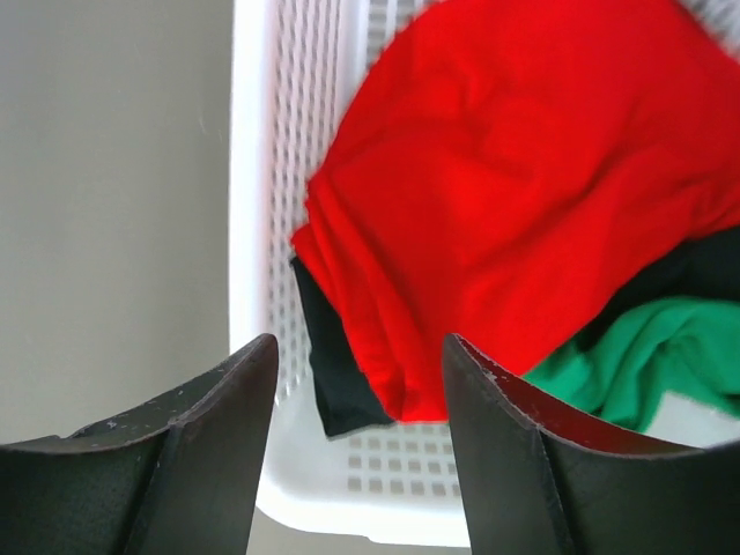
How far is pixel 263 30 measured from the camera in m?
0.166

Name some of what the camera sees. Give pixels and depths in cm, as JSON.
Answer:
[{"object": "bright red t-shirt", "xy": [520, 197], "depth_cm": 20.3}, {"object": "white lattice basket", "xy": [249, 231], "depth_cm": 17.8}]

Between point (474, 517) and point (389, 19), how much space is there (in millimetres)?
252

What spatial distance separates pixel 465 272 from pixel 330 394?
8.5 cm

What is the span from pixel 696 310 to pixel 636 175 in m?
0.067

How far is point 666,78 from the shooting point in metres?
0.211

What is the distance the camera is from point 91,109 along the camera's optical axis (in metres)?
0.269

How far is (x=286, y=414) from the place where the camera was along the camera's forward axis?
0.218 meters

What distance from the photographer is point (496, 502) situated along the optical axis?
0.088 m

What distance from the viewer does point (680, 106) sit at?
0.695 ft

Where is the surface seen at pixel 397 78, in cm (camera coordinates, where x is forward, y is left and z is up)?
(21.8, -1.3, 9.8)

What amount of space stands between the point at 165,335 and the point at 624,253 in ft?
0.889

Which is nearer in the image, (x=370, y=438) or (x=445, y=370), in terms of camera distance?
(x=445, y=370)

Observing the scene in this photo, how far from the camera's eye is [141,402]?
0.304 meters

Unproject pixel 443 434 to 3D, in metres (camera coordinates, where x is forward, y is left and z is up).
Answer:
(0.249, -0.041, -0.084)

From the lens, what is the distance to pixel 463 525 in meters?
0.209

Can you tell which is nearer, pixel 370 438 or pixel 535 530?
pixel 535 530

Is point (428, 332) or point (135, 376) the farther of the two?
point (135, 376)
